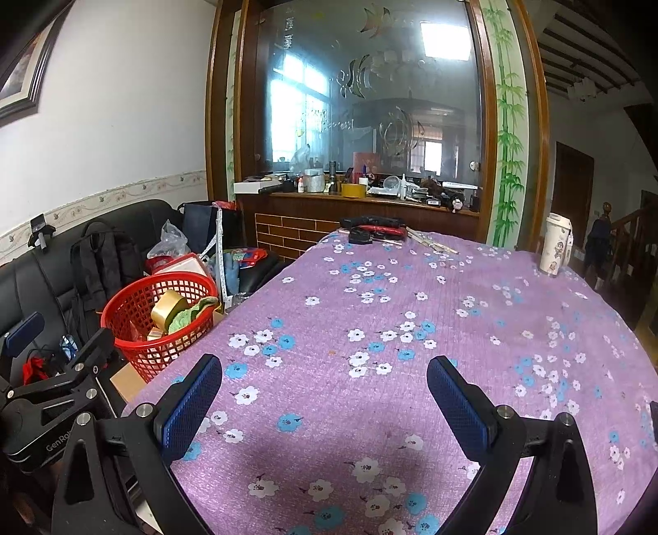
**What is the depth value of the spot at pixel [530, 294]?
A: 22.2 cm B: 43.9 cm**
B

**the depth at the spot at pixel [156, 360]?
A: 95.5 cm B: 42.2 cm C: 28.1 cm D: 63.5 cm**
C

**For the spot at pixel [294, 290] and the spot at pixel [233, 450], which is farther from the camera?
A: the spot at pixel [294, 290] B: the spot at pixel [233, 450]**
A

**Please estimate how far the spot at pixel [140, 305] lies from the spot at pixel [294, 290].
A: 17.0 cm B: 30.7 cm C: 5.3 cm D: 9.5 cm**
B

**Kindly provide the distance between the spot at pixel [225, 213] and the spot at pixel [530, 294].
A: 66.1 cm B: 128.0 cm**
B

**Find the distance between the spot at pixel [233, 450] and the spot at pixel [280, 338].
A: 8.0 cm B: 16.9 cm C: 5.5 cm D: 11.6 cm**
B

